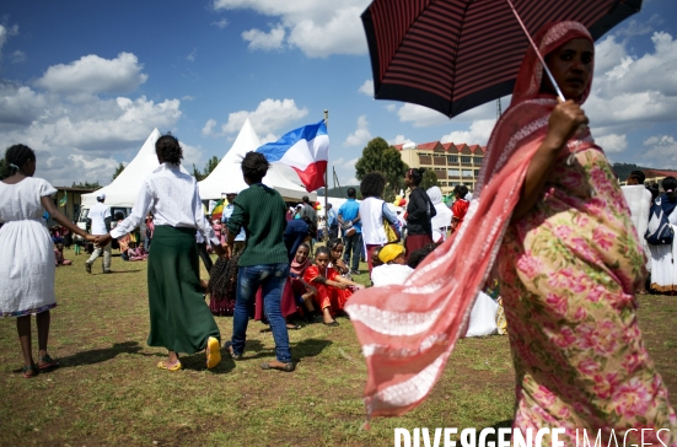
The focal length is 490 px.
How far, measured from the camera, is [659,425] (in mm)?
1796

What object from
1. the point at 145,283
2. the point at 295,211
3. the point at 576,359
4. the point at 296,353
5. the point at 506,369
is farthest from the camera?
the point at 295,211

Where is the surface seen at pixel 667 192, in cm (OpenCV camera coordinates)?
(567, -54, 844)

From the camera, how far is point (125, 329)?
22.2 ft

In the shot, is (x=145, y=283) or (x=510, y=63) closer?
(x=510, y=63)

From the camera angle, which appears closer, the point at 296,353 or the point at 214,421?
the point at 214,421

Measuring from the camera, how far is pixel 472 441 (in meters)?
3.01

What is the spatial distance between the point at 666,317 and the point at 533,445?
18.8ft

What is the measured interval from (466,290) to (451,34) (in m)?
1.36

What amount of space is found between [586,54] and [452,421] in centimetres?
249

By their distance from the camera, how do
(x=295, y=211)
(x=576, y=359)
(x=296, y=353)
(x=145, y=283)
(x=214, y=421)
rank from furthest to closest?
(x=295, y=211) > (x=145, y=283) > (x=296, y=353) > (x=214, y=421) > (x=576, y=359)

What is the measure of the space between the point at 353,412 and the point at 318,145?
8059 millimetres

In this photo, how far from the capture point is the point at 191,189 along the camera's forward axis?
4761 millimetres

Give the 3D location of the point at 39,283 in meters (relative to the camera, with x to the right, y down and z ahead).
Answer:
(-2.79, 0.56, 4.67)

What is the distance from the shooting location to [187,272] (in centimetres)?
469

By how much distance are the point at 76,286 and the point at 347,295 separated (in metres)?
7.41

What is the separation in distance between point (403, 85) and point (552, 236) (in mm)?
1207

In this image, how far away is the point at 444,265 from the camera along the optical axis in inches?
76.4

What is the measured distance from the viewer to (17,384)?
450 cm

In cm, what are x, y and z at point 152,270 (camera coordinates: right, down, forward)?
(-173, 44, 465)

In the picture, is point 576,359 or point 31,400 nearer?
point 576,359

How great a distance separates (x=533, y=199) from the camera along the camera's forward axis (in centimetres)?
185

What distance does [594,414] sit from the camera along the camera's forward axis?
185cm
